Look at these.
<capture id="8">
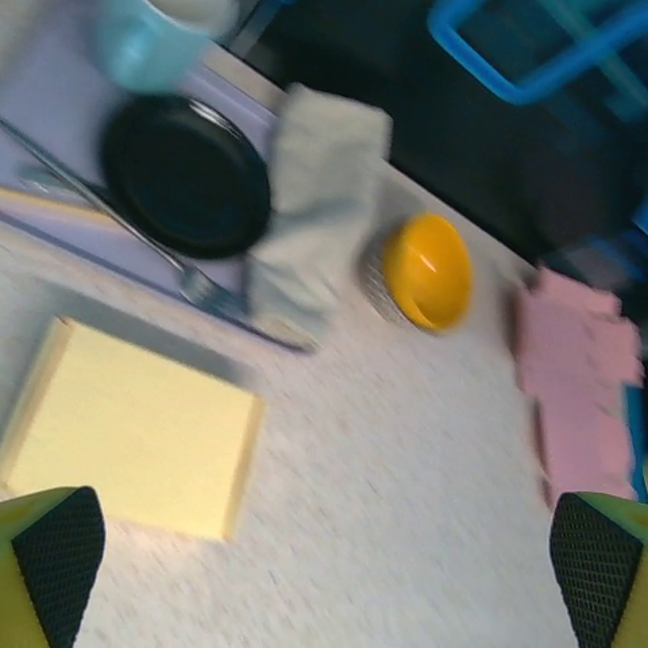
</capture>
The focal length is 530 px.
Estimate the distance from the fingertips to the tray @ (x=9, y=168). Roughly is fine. The gap is 37 cm.
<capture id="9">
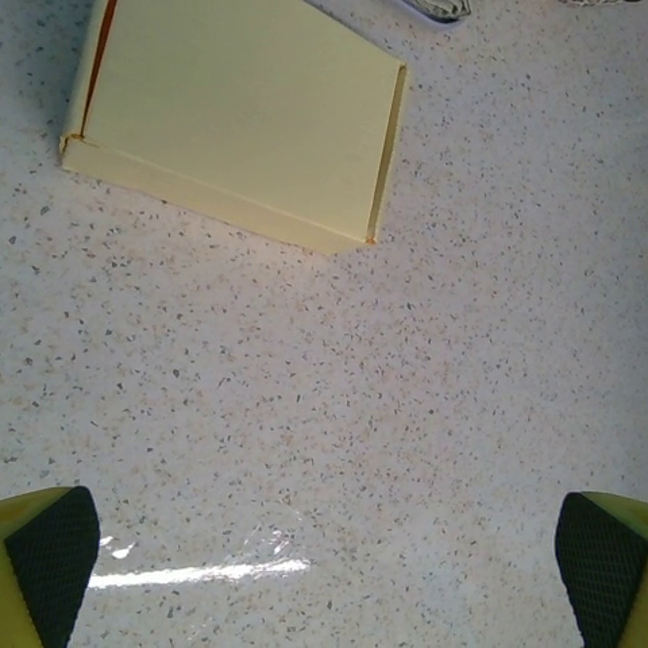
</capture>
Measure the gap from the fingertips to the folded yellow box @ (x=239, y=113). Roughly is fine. Roughly 19 cm.
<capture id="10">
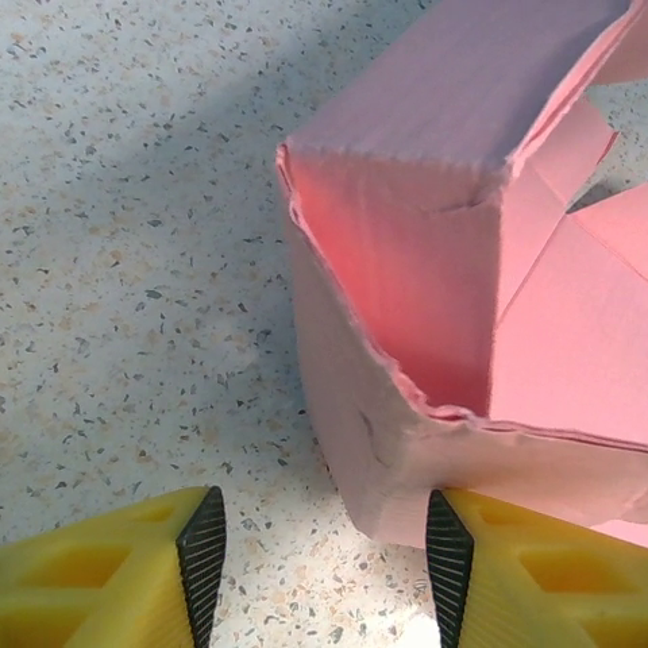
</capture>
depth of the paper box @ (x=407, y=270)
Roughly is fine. The camera is 8 cm from the paper box @ (x=407, y=270).
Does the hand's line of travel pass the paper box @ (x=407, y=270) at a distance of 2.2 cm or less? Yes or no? No.
